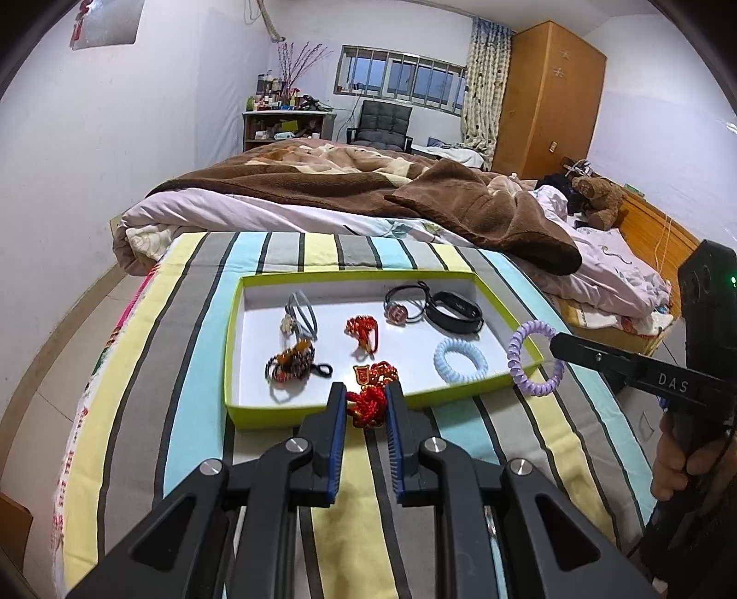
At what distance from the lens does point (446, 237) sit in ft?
1.953

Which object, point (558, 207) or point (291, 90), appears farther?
point (291, 90)

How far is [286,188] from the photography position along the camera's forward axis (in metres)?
0.655

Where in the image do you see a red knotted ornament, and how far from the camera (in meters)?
(369, 408), 0.122 meters

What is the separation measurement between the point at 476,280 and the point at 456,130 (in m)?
2.554

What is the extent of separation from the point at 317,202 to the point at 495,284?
1.540 ft

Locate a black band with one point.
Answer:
[454, 311]

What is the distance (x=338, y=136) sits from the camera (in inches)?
87.84

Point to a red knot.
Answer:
[364, 329]

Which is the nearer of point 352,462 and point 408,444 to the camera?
point 408,444

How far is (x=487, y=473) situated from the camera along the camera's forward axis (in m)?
0.069

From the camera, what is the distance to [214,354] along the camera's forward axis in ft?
0.738

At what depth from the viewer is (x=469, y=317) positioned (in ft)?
1.022

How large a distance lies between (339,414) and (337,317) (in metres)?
0.189

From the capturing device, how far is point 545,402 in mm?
236

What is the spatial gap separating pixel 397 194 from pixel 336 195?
0.540ft

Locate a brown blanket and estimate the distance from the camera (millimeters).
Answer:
(369, 184), 743 millimeters

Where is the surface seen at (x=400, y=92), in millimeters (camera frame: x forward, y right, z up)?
(1994, 341, 2073)

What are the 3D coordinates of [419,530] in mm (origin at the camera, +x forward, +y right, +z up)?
(144, 36, -138)

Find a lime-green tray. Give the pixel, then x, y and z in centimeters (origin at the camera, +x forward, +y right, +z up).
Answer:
(233, 318), at (22.5, -11.2, 0.0)

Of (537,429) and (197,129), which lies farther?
(197,129)

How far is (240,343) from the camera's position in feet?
0.777

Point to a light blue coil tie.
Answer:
(461, 359)
